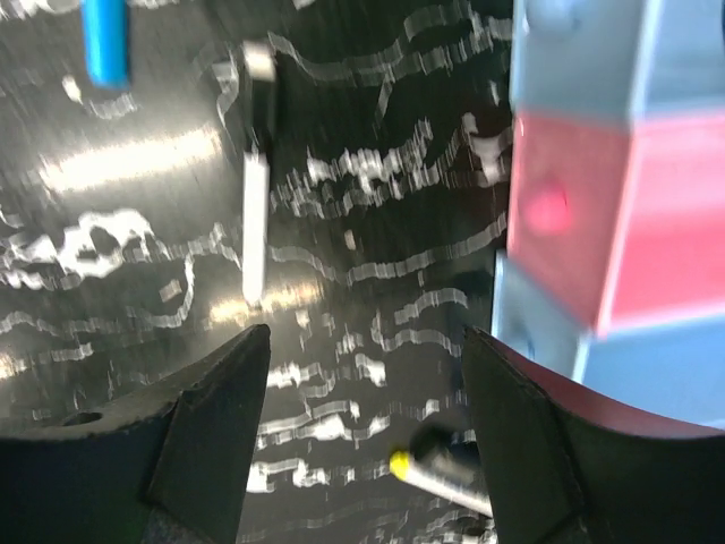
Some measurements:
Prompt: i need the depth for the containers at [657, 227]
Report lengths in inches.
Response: 9.2 in

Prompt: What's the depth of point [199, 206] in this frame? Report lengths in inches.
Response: 7.7 in

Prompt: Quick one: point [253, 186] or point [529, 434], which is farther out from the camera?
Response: point [253, 186]

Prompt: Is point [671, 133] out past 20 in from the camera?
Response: no

